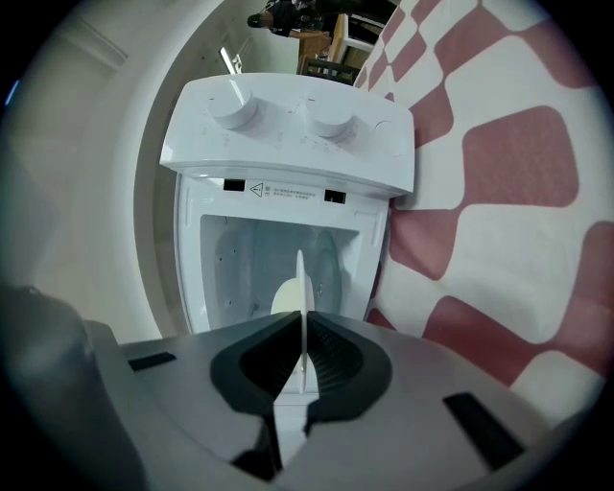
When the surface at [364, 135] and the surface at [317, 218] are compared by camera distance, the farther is the surface at [317, 218].
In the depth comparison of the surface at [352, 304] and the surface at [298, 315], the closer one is the surface at [298, 315].
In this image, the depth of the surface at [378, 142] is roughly 4.1 inches.
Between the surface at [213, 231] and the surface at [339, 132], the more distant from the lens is the surface at [213, 231].
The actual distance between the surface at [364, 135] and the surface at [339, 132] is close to 1.0 inches.
